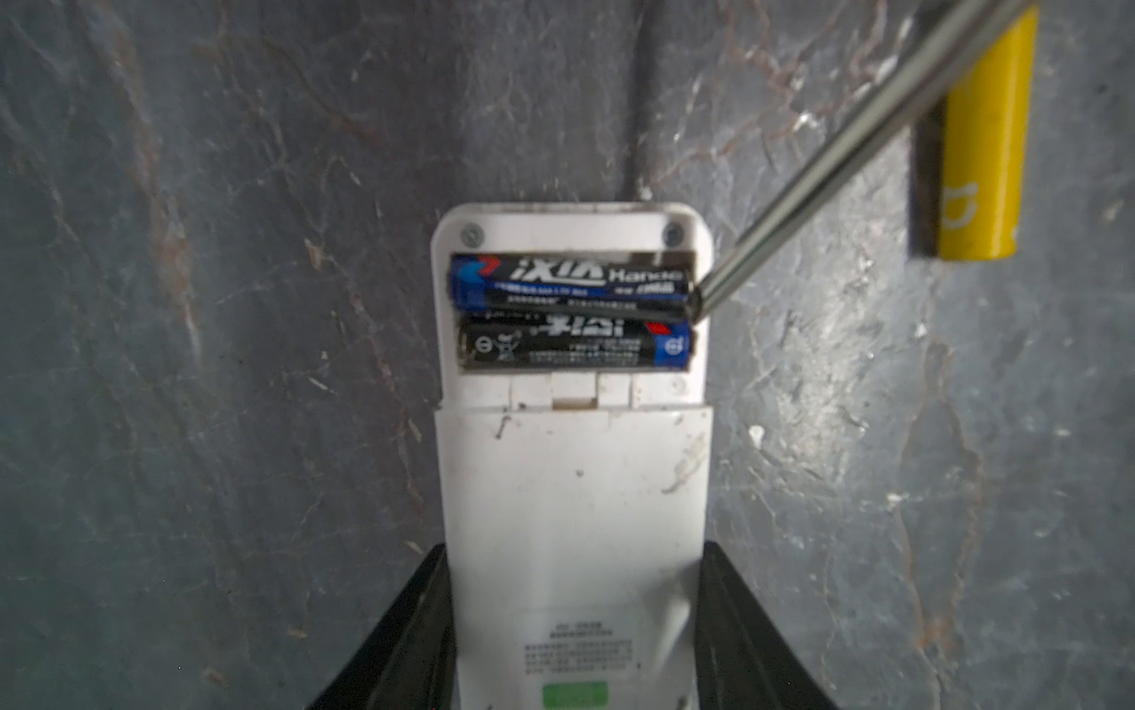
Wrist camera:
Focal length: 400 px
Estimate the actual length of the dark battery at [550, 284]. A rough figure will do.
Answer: ~4 cm
